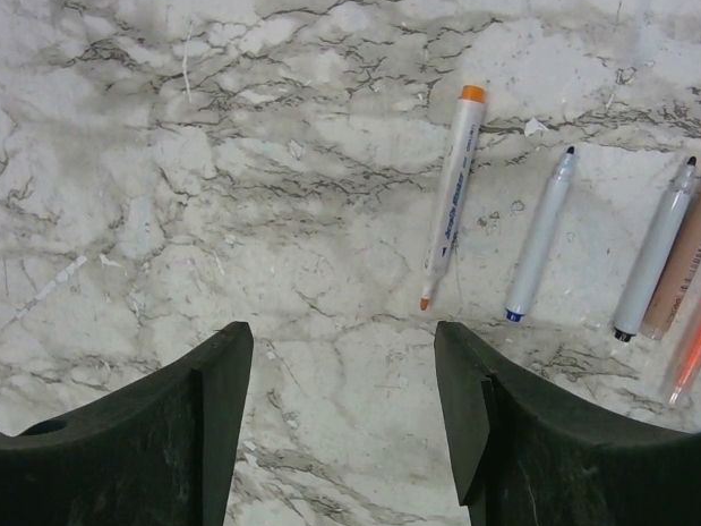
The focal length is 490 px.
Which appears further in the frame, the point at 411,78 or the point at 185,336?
the point at 185,336

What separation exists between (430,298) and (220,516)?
0.17m

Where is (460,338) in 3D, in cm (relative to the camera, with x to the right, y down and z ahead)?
(2.8, 1.9, 12.4)

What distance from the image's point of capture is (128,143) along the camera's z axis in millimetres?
308

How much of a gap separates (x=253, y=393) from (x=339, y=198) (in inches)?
5.41

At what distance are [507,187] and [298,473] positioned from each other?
0.710 feet

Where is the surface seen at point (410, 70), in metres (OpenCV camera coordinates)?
(0.030, -0.095, 0.242)

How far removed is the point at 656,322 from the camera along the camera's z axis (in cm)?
21.7

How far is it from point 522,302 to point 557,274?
2.1cm

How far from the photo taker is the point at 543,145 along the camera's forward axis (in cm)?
22.8

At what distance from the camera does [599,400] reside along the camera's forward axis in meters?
0.24

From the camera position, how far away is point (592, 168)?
8.76 inches

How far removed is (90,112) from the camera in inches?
12.33

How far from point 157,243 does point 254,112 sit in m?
0.11

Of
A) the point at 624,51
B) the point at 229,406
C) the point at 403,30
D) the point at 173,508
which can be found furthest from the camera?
the point at 403,30

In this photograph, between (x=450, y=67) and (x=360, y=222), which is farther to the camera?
(x=360, y=222)

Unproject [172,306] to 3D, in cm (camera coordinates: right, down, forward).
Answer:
(-11.5, 2.8, 32.0)

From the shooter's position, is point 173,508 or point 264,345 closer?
point 173,508

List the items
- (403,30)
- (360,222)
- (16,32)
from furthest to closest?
(16,32) > (360,222) > (403,30)

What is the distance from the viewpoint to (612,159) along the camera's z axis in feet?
0.72

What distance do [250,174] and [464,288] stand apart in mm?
136

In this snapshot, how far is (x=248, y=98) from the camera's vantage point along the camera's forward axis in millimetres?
275

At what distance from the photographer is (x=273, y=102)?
27.0cm
